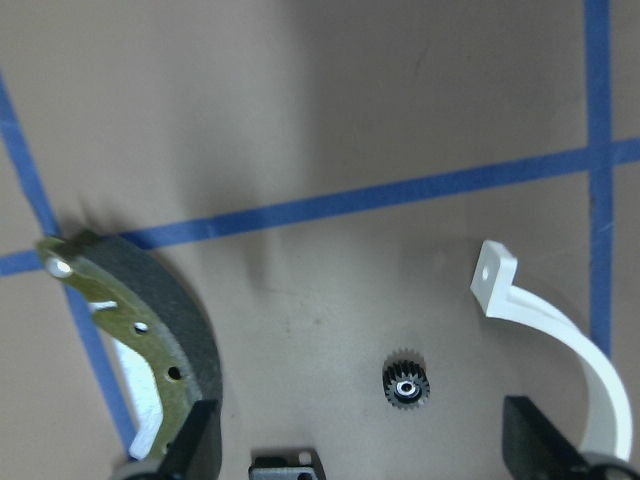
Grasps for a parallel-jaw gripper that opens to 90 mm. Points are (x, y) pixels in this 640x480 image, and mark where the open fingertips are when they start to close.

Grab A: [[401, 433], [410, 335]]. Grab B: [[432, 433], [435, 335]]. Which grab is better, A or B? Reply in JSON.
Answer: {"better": "A", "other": "slips"}

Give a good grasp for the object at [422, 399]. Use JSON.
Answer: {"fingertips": [[377, 420], [434, 345]]}

